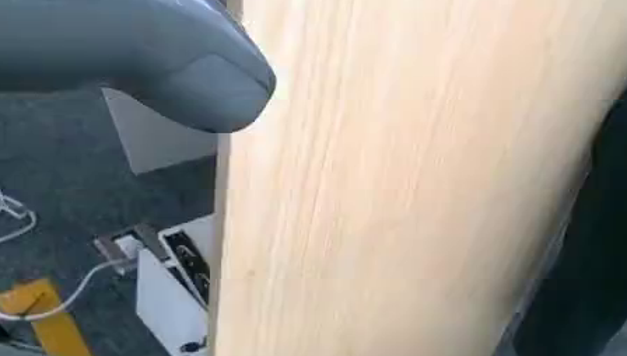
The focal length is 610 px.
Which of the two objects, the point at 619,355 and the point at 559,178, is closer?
the point at 559,178

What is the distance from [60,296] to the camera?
0.971 m

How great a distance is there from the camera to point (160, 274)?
35.43 inches

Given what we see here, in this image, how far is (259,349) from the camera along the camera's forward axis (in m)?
0.509

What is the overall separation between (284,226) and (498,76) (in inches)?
9.07

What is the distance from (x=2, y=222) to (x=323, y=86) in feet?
3.012

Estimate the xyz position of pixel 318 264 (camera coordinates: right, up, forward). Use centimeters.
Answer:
(0.3, -7.2, 49.9)

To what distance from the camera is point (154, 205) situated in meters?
1.224

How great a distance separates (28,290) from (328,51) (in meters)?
0.797

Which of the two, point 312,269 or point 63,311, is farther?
point 63,311

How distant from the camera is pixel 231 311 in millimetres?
456

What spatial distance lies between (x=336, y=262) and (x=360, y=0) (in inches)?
8.90

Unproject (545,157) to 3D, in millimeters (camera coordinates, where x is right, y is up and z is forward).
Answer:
(250, 20, 678)

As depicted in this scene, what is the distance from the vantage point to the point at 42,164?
4.150 feet

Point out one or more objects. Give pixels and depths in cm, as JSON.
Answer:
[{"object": "counter", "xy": [413, 136], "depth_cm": 49.5}]

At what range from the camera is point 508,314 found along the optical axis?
90.0 centimetres

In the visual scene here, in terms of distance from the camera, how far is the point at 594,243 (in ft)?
2.347

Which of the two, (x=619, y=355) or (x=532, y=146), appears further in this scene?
(x=619, y=355)
